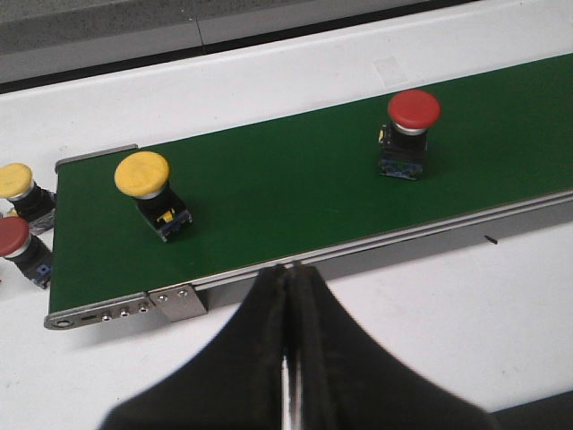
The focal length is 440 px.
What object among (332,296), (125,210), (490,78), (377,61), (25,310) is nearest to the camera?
(332,296)

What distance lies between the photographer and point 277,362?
0.08 m

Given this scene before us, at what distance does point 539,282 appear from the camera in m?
0.40

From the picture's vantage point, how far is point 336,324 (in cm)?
8.6

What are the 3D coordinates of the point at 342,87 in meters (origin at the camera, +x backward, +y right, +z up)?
(-0.546, 0.069, 0.134)

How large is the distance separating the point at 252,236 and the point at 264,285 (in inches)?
10.10

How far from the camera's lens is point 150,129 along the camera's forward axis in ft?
1.72

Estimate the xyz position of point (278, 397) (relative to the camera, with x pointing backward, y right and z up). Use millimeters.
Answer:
(-73, -1, -33)

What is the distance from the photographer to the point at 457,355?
14.55 inches

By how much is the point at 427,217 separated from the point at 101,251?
0.27 meters

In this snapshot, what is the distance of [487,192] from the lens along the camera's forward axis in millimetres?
370

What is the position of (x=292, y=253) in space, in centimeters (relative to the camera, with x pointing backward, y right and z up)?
(-35.1, 0.4, -4.6)

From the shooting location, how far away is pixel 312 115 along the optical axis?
1.411 feet

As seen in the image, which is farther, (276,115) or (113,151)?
(276,115)

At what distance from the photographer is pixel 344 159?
0.40 m

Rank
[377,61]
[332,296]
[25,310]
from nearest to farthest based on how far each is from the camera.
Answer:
[332,296] < [25,310] < [377,61]

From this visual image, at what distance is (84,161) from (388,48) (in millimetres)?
397

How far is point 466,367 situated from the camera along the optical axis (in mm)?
364

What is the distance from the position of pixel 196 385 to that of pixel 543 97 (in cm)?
46.0

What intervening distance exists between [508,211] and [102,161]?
0.36 meters

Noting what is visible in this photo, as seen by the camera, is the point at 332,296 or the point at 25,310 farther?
the point at 25,310

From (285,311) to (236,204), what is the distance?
28.2 centimetres

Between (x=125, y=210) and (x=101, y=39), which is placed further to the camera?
(x=101, y=39)
